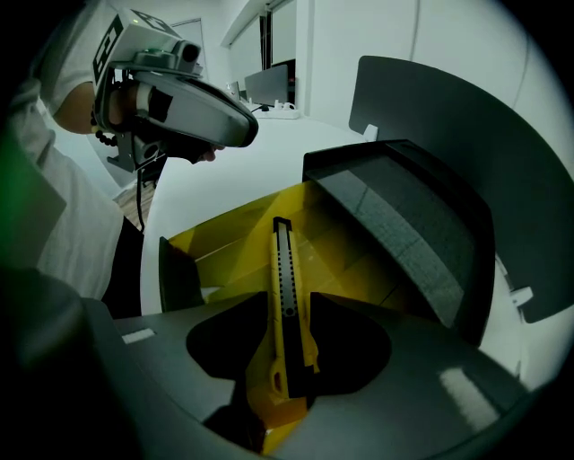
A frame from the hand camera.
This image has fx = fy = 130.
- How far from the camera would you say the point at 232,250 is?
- Roughly 146 millimetres.
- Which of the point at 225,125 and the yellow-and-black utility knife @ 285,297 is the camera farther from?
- The yellow-and-black utility knife @ 285,297.
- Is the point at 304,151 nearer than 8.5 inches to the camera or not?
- Nope.
